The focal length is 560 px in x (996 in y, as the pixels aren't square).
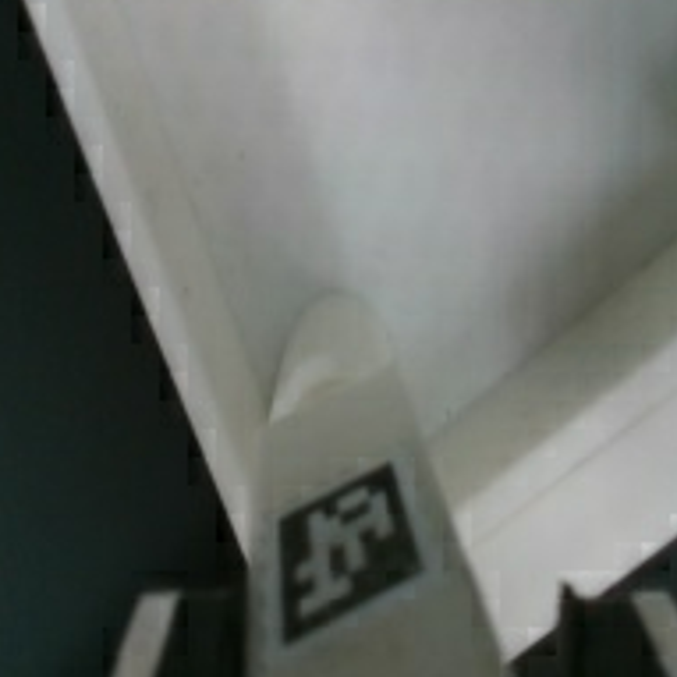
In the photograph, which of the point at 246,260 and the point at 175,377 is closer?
the point at 175,377

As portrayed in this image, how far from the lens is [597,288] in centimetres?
14.3

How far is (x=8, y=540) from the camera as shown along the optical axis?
16.9 centimetres

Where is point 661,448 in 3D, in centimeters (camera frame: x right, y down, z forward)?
(7.2, 1.4, 12.3)

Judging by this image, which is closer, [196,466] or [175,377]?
[175,377]

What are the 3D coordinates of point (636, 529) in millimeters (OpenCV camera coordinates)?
(69, 25, 126)

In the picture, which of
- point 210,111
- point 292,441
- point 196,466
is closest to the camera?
point 292,441

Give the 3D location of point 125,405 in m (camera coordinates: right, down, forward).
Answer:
(-0.059, 0.010, 0.158)

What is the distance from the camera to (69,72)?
11.4 centimetres

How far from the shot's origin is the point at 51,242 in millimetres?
150

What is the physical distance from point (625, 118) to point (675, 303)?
0.03m

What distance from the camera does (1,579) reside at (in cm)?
17.2

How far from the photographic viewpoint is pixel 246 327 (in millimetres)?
150

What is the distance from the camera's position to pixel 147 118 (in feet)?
0.44

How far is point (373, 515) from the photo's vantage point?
9.7cm

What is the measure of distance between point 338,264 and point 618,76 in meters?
0.07

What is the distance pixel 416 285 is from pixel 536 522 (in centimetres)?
4.5

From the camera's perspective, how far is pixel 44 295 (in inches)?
6.01

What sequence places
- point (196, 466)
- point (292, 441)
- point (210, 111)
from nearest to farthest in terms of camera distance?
point (292, 441)
point (210, 111)
point (196, 466)

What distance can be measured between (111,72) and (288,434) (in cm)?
5.9

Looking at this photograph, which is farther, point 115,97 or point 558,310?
point 558,310

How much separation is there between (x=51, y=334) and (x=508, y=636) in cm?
12.7
